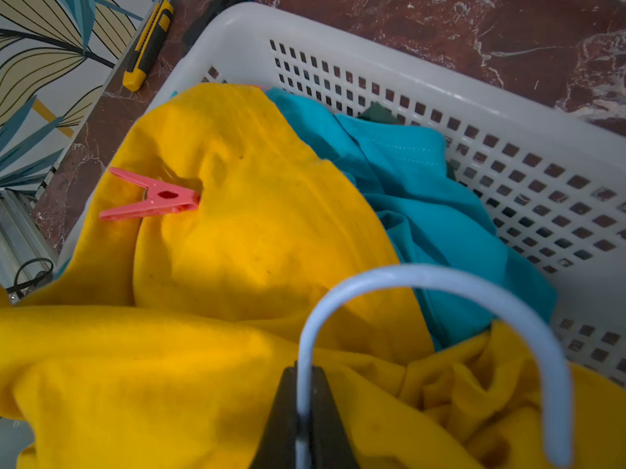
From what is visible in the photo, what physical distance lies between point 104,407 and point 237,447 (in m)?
0.058

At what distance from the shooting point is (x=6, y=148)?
1.374 ft

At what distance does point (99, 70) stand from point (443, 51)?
0.571 m

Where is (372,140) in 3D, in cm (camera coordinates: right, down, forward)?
(3.8, -5.7, 17.2)

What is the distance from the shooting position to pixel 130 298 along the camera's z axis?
0.154m

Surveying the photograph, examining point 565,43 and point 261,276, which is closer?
point 261,276

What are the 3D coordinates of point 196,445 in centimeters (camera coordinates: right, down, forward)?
(-4.3, 7.2, 9.6)

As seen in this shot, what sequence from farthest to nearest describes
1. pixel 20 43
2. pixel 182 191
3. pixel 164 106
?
pixel 20 43
pixel 164 106
pixel 182 191

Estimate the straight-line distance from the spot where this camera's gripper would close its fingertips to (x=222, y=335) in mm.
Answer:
36

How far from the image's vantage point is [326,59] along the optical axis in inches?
7.10

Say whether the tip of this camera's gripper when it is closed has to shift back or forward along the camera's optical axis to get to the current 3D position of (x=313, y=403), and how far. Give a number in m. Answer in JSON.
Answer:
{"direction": "back", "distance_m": 0.020}

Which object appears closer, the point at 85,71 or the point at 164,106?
the point at 164,106

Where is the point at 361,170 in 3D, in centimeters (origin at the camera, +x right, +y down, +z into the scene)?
(3.2, -4.0, 17.9)

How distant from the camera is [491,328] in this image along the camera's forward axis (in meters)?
0.124

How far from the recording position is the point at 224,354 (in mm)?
104

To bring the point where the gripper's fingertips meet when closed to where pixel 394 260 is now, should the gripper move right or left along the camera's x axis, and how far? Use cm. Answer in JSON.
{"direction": "right", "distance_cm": 4.3}

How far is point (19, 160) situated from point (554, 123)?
27.78 inches

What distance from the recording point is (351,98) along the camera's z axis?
0.194 m

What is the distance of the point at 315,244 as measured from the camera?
12.9cm

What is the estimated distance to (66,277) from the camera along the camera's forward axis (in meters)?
0.140

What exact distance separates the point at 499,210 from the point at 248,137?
0.554ft

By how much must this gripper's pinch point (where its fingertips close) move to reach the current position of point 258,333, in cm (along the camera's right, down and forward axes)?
(-1.8, -1.2, 1.0)

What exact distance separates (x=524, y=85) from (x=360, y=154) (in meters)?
0.171

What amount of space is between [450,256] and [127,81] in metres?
0.470

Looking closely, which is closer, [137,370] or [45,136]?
[137,370]

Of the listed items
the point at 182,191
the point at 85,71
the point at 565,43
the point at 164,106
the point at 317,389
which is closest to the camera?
the point at 317,389

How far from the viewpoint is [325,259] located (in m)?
0.127
